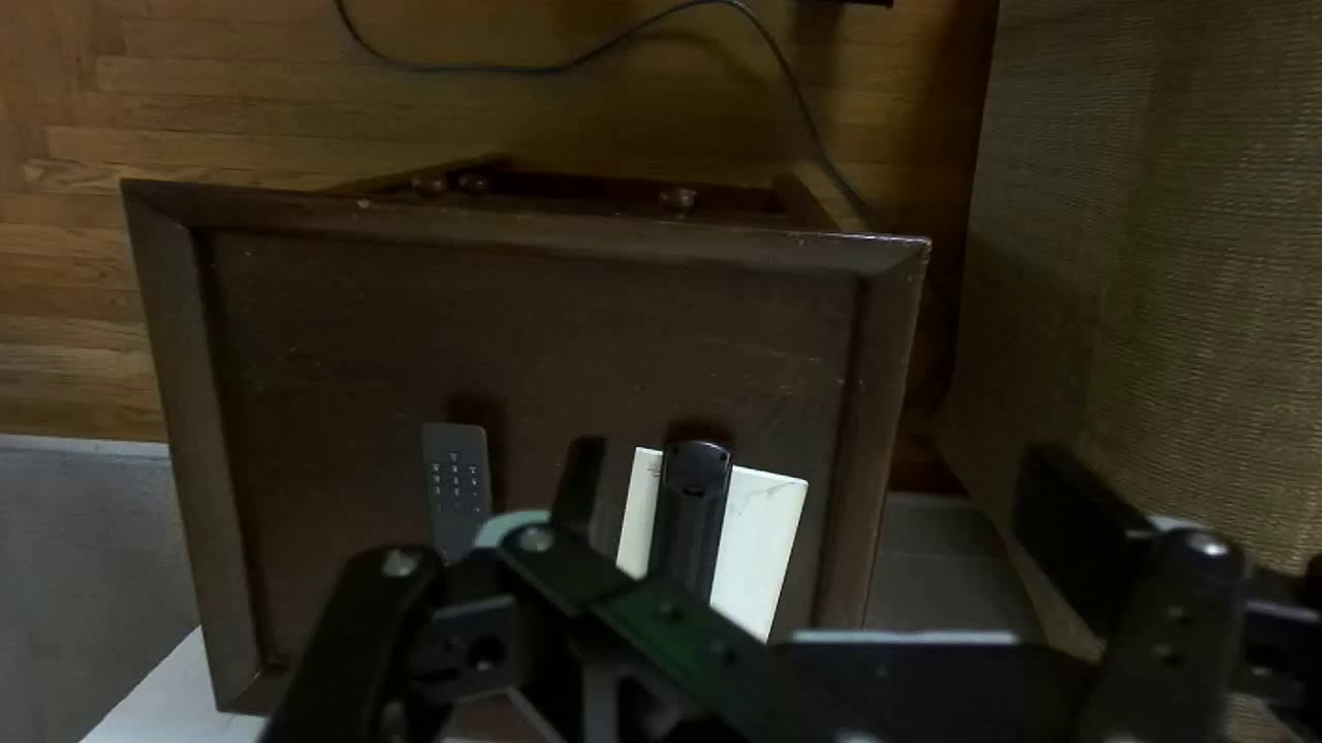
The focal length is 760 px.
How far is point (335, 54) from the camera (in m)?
1.121
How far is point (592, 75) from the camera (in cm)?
111.1
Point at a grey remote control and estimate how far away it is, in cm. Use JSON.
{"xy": [457, 465], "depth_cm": 53.1}
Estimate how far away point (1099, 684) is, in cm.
7.7
